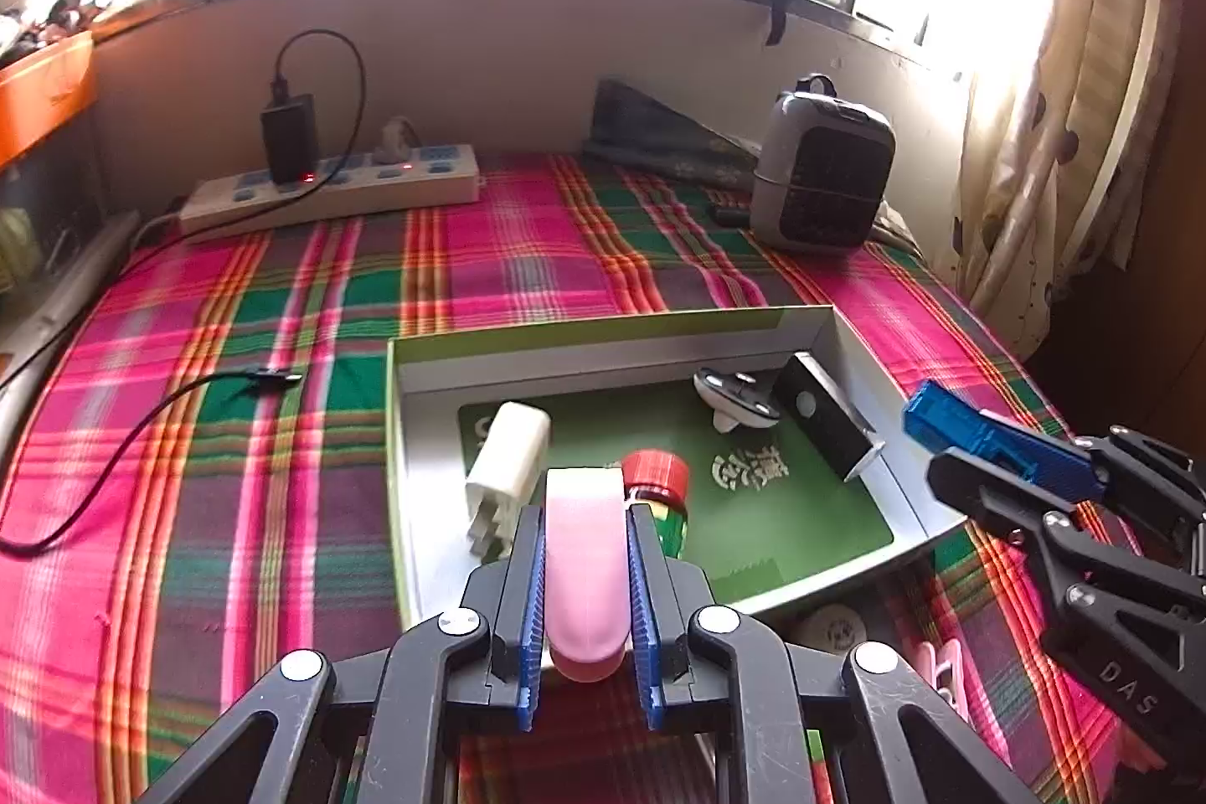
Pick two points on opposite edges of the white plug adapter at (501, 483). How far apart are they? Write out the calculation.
Physical size ≈ 6.1 cm
Endpoints: (472, 551), (535, 406)
Size in the image = √((535 − 472)² + (551 − 406)²) = 158 px
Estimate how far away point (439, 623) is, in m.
0.08
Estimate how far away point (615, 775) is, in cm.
13.6
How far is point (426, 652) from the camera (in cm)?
7.1
